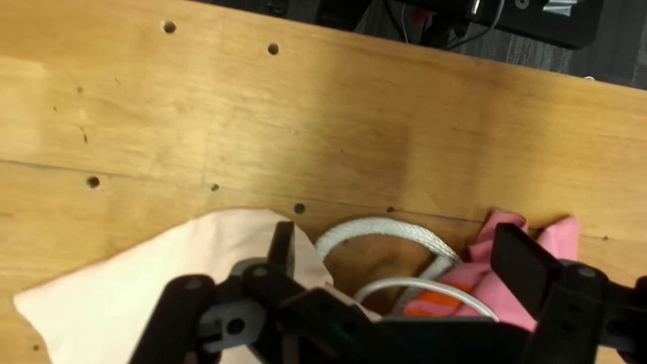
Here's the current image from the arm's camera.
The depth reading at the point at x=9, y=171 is 10.8in.
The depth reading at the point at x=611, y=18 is 51.9in.
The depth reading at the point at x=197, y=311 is 3.8in.
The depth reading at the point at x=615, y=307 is 4.3in.
